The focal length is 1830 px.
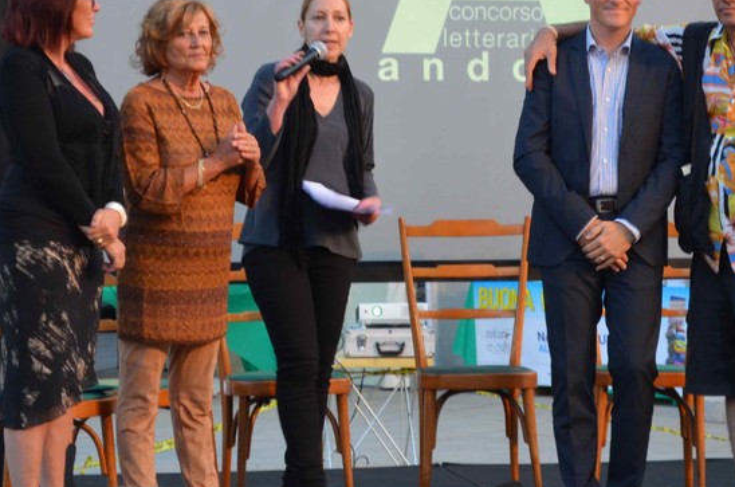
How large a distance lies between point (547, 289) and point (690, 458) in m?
0.97

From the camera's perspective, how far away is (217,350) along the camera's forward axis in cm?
532

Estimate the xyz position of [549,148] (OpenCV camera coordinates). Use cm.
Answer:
(53, -28, 528)

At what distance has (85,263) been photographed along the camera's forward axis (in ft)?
15.6

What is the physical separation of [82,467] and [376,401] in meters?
2.76

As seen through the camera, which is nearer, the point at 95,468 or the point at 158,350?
the point at 158,350

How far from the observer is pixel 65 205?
4.60 m

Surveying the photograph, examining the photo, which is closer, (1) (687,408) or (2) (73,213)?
(2) (73,213)

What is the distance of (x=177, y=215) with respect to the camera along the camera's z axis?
496 centimetres

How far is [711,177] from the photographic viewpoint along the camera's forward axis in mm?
5134

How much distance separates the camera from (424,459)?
5.65 meters

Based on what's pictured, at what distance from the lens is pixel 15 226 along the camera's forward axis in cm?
464

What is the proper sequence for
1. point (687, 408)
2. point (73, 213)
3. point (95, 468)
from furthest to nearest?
point (95, 468) → point (687, 408) → point (73, 213)

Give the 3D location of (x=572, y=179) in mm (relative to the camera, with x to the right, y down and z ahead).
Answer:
(585, -184, 5216)

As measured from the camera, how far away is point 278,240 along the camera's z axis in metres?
5.05

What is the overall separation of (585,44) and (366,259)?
150 centimetres

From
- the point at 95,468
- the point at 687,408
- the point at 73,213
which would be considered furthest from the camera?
the point at 95,468

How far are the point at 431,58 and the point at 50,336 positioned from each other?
2.25 metres

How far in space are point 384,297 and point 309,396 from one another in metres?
5.48

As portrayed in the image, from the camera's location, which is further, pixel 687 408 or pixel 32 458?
pixel 687 408

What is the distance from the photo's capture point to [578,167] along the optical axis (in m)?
5.20

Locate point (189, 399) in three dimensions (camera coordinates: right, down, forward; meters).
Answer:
(-0.49, 0.43, 5.07)

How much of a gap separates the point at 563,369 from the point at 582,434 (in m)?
0.19
